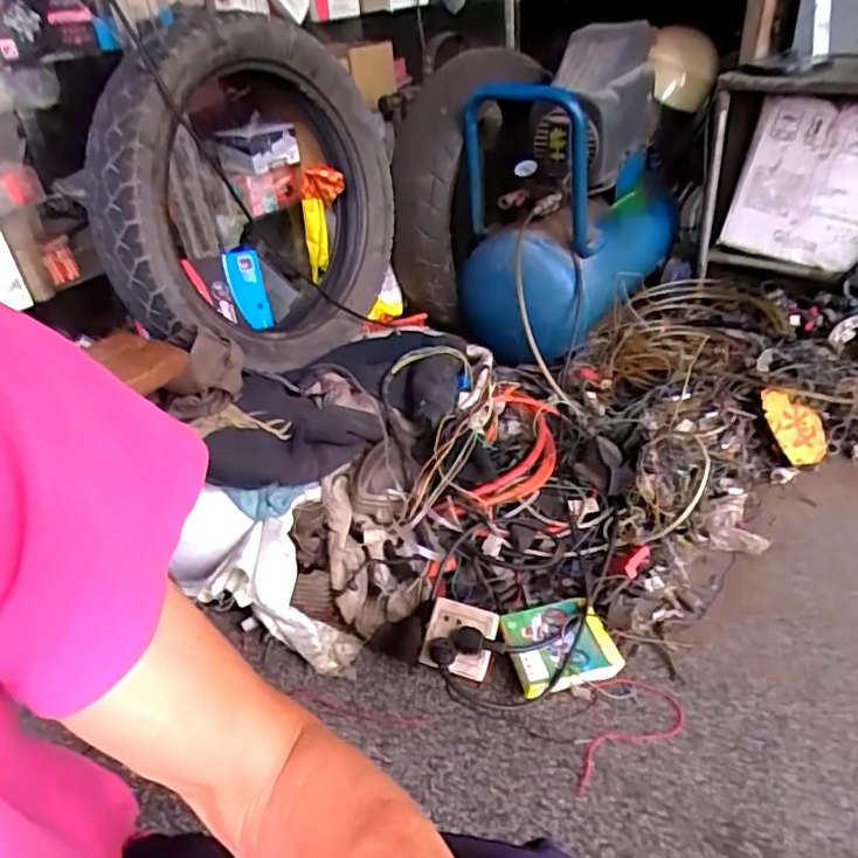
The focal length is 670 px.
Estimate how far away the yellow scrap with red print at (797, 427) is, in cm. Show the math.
Endpoints: (771, 387), (811, 466)
Actual size ≈ 15.1 cm
Size in pixels = √((811 - 771)² + (466 - 387)²) = 89 px
Depth = focal length · actual size / size in pixels = 670 · 15.1 / 89 = 113.7 cm
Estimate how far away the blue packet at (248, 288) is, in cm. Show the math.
Endpoints: (236, 248), (258, 330)
Actual size ≈ 15.7 cm
Size in pixels = √((258 - 236)² + (330 - 248)²) = 85 px
Depth = focal length · actual size / size in pixels = 670 · 15.7 / 85 = 123.8 cm
